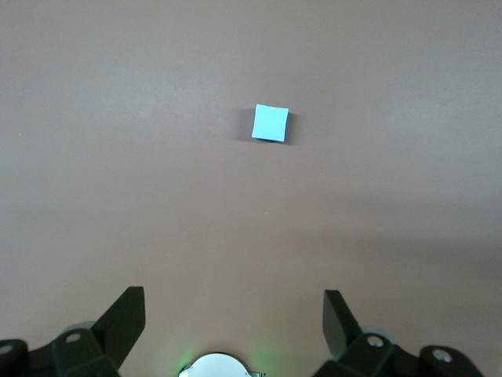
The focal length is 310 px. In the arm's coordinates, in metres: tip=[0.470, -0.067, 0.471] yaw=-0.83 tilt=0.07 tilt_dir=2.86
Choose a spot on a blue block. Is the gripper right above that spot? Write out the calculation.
Blue block: pixel (271, 118)
Going straight down, the gripper lands at: (262, 193)
Offset right in the image: about 0.020 m
Offset up in the image: about 0.145 m
Image right, in the arm's axes = (cos(yaw), sin(yaw)) = (cos(-0.83), sin(-0.83)) = (0.675, -0.738)
Image up, in the arm's axes = (-sin(yaw), cos(yaw)) = (0.738, 0.675)
Move = offset right * image right + offset up * image up = 0.020 * (0.675, -0.738) + 0.145 * (0.738, 0.675) = (0.121, 0.083) m
Target = tip + move = (0.470, -0.067) + (0.121, 0.083) = (0.591, 0.016) m
Length of the move = sqrt(0.121^2 + 0.083^2) = 0.147 m
Lined up (within 0.02 m)? 0.147 >= 0.02, so no
